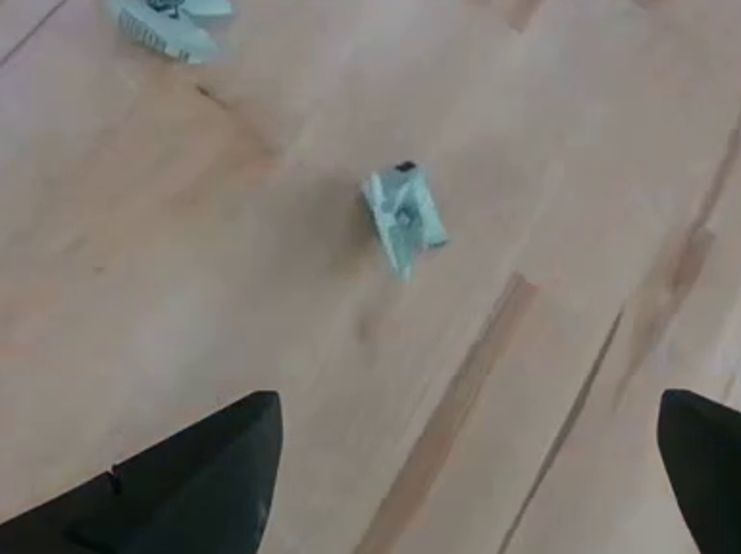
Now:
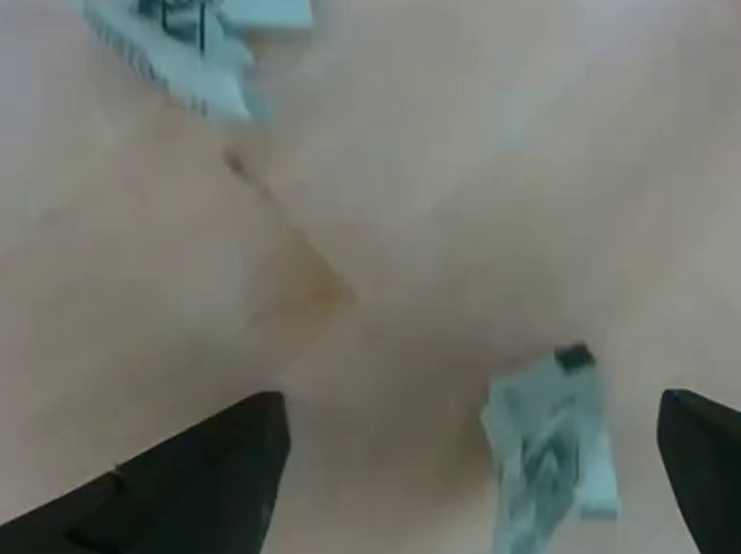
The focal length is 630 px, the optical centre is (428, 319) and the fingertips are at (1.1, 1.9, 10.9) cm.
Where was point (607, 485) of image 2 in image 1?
[437, 226]
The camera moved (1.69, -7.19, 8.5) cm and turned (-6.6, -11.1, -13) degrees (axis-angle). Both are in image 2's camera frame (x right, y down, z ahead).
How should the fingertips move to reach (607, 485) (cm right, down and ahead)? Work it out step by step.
In image 1: (437, 226)
Lens distortion: small
With the camera's turn undone = (437, 226) rotated by (6.6, 11.1, 13) degrees = (592, 166)
Parallax in y = 166 - 485 = -319 px
Pixels from centre = 166 - 319 = -153 px
Depth = (focal length · move down - pixels from centre · move ahead) / parallax = (630 · (-7.19) - (-153) · 8.5) / (-319) = (-4529.7 - (-1300.5)) / (-319) = -3229.2 / (-319) = 10.1 cm
Right of the camera = (x - centre x) · depth / focal length = (607 - 428) · 10.1 / 630 = 2.9 cm
Down from the camera = (y - centre y) · depth / focal length = (485 - 319) · 10.1 / 630 = 2.7 cm
From the fingertips = (right, down, depth) - fingertips = (2.9, 2.7, 10.1) - (1.1, 1.9, 10.9) = (1.8, 0.8, -0.8) cm
Between the fingers? yes
